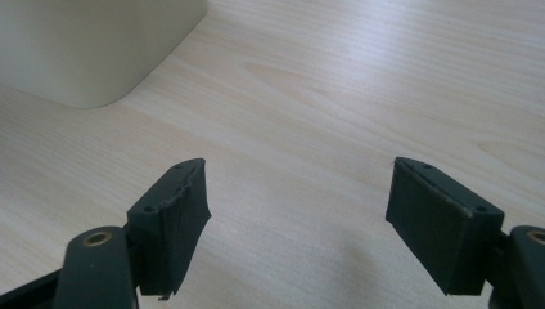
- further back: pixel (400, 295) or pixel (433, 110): Pixel (433, 110).
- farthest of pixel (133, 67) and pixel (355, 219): Pixel (133, 67).
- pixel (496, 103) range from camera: 6.8in.
